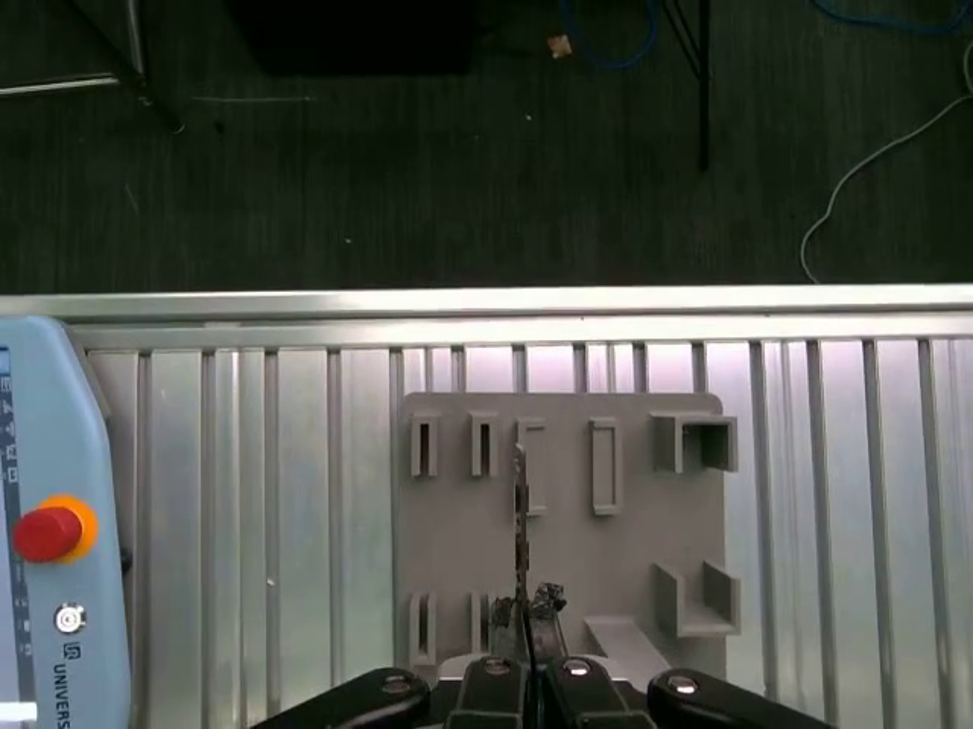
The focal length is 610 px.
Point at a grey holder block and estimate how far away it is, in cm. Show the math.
Pixel: (707, 615)
Endpoints: (656, 599), (739, 599)
Size in the image = 739 - 656 = 83 px
Physical size ≈ 4.8 cm
Distance = focal length · physical size / size in the image = 610 · 4.8 / 83 = 35.3 cm
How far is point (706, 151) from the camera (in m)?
1.220
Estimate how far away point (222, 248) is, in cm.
118.6
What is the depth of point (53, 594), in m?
0.330
